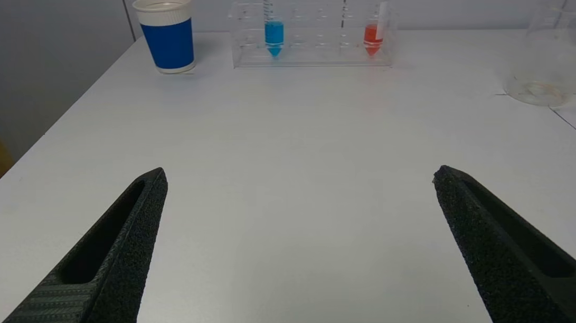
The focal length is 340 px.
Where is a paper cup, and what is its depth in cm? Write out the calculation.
Position in the image: (165, 19)
Opposite edges: (145, 37), (192, 34)
Size in pixels = √((192 − 145)² + (37 − 34)²) = 47 px
Real size ≈ 6.4 cm
Distance = focal length × real size ÷ size in pixels = 340 × 6.4 ÷ 47 = 46.3 cm
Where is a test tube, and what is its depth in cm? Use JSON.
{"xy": [273, 22], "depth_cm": 49.3}
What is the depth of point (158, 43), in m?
0.472
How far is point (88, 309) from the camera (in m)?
0.068
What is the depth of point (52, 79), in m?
0.756
